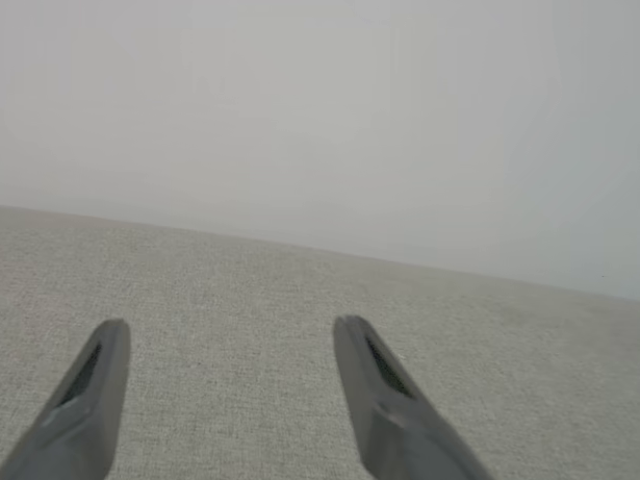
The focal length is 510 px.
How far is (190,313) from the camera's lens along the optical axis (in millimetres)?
321

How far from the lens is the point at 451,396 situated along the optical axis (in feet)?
1.01

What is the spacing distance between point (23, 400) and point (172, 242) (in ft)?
0.67

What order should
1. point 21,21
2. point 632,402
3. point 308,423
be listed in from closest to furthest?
point 308,423, point 632,402, point 21,21

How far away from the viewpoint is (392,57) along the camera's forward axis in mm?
561

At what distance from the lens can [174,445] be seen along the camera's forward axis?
22.9cm

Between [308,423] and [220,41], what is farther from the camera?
[220,41]

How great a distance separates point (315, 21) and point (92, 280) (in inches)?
13.78

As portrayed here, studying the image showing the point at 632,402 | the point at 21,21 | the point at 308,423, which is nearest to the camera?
the point at 308,423

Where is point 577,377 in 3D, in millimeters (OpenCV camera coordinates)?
(164, 89, 358)

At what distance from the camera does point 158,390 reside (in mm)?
254

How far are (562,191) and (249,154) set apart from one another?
1.255ft

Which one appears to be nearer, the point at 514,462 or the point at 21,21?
the point at 514,462

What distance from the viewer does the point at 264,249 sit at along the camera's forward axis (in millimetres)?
435

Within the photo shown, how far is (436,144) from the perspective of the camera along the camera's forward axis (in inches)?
24.39

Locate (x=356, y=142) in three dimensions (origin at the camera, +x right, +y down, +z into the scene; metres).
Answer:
(0.039, -0.112, 0.602)

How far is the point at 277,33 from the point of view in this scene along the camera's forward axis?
20.78 inches

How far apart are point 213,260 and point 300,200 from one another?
242 millimetres

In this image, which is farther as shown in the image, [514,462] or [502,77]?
[502,77]

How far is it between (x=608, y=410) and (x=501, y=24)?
0.40 meters

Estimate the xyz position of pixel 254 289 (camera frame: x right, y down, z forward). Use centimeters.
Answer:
(-4.8, 3.5, 36.6)

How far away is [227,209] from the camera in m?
0.61

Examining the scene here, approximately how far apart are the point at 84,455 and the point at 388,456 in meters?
0.05
